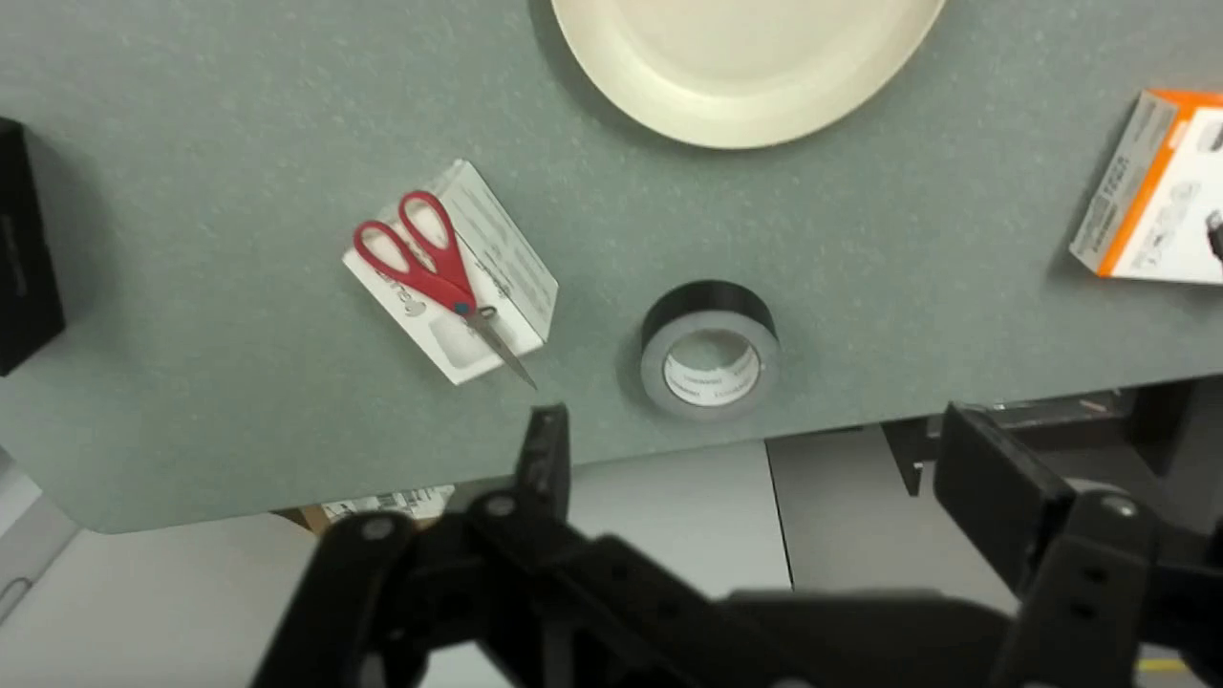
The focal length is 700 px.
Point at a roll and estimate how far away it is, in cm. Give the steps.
Location: (711, 347)
Edges: (709, 280), (709, 420)
Size in pixels = 420 - 280 = 140 px
True size ≈ 12.2 cm
Depth = focal length * true size / size in pixels = 700 * 12.2 / 140 = 61.0 cm
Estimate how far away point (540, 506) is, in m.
0.117
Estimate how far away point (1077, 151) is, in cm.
50.9
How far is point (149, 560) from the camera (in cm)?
124.5
